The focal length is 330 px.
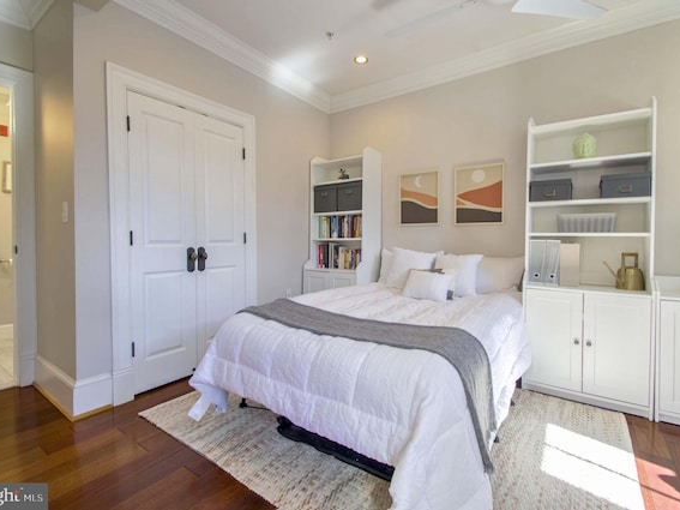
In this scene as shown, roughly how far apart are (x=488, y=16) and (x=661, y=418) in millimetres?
3006

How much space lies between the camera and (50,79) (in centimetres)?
236

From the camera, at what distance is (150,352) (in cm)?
253

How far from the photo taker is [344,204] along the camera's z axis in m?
3.62

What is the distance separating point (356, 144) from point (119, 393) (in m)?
3.26

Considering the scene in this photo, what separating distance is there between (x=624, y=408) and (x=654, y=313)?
662 mm

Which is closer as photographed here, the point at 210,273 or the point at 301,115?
the point at 210,273

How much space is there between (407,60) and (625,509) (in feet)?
11.5

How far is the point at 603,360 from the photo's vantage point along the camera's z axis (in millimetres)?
2214

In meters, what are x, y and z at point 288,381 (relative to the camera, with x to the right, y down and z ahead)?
(-0.24, 0.59, 1.58)

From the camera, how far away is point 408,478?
3.64 ft

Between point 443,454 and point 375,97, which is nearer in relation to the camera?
point 443,454

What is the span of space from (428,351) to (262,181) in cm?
253

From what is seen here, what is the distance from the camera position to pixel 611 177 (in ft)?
7.38

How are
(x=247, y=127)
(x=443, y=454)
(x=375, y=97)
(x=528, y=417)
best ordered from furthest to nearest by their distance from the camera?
1. (x=375, y=97)
2. (x=247, y=127)
3. (x=528, y=417)
4. (x=443, y=454)

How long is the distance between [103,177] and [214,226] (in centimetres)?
85

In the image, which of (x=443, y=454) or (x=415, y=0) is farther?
(x=415, y=0)

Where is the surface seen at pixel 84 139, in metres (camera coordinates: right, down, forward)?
(-1.62, -0.73, 2.18)

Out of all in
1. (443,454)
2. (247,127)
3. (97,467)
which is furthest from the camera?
(247,127)

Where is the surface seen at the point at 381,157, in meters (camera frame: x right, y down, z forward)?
(0.48, -1.10, 3.76)

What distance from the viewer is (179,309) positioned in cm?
269

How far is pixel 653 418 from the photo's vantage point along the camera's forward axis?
6.78ft

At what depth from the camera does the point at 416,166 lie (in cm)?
352
